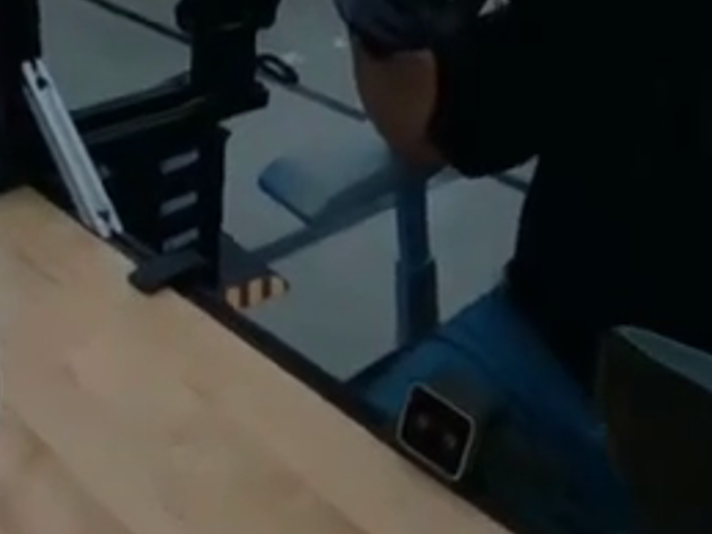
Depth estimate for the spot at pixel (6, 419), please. approx. 0.500 m
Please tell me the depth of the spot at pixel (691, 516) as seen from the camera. approx. 0.098 m
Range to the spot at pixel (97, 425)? approx. 0.506 m
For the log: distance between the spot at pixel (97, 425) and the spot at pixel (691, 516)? approx. 0.452 m
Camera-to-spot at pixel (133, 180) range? approx. 0.808 m
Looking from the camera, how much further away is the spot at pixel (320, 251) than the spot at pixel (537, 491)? approx. 1.732 m
